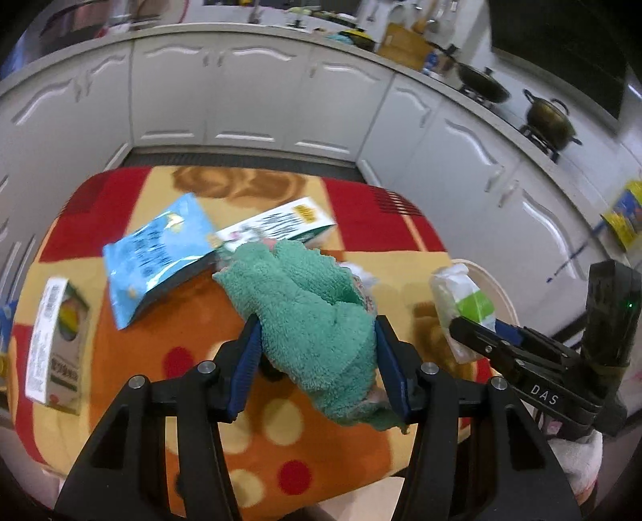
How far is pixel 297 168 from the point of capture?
1337mm

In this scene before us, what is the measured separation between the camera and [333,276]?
12.3 centimetres

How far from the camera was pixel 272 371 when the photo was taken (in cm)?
18.1

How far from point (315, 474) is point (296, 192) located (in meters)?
0.323

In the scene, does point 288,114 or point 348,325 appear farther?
point 288,114

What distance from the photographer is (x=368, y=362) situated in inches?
3.96

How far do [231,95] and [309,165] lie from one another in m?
0.621

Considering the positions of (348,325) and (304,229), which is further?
(304,229)

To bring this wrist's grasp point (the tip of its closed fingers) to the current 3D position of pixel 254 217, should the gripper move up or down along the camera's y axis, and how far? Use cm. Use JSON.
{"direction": "up", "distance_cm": 7.7}

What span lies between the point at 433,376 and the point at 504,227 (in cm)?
73.9

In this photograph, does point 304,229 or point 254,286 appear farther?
point 304,229

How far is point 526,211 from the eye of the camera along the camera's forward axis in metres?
0.500

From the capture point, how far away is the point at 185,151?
1155 millimetres

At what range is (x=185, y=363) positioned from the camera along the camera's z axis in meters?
0.163

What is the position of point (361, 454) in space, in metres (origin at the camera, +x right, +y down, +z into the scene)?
(0.035, 0.155, 0.154)

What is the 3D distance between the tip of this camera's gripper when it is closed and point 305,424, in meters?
0.095

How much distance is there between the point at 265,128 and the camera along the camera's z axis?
1.181 metres

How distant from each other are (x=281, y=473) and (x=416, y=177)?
42.47 inches

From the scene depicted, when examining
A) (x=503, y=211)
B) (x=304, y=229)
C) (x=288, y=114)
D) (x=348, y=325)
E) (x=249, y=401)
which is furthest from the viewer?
(x=288, y=114)

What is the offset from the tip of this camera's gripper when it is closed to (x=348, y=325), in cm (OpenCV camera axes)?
(1.4, -0.7, -2.5)

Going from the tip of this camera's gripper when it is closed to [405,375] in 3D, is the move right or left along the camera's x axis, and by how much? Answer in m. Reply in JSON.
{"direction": "right", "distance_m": 0.029}

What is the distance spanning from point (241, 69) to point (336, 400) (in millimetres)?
1302

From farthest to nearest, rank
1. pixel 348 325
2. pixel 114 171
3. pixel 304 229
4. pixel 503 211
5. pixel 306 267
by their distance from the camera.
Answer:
pixel 503 211 > pixel 114 171 > pixel 304 229 > pixel 306 267 > pixel 348 325

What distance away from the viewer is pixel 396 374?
76 mm

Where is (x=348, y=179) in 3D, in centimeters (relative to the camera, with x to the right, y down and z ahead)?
(18.2, -49.2, 140.6)

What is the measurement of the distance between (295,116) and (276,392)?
132.5 centimetres

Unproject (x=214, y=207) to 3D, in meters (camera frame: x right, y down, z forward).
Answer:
(-0.124, -0.065, 0.273)
